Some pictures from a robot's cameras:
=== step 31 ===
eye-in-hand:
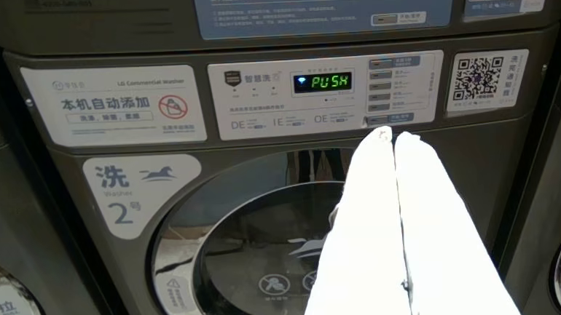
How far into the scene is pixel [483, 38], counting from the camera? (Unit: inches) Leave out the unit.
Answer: 22.1
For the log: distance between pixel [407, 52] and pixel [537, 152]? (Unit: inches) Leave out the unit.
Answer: 12.6
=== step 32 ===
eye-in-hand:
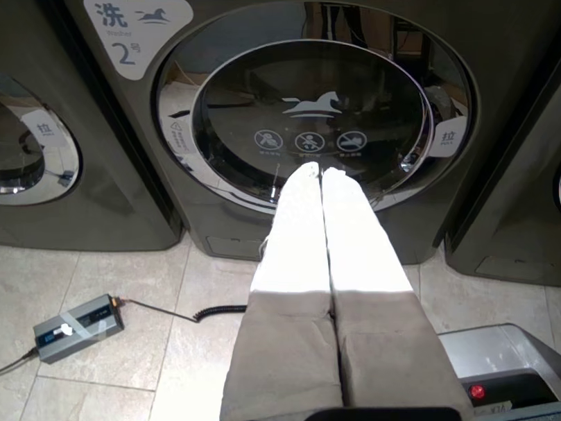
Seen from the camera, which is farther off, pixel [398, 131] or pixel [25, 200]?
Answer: pixel [25, 200]
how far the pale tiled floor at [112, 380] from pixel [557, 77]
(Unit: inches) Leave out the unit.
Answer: 46.4
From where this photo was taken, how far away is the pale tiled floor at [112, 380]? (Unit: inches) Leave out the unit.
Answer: 46.2
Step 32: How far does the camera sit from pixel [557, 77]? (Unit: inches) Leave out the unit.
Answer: 26.4
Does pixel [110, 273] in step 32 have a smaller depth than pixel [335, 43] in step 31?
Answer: No
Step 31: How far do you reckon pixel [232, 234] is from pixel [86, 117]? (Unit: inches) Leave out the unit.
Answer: 10.7
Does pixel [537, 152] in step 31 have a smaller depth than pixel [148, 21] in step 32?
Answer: No
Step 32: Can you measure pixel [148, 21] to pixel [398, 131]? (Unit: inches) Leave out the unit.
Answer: 17.0
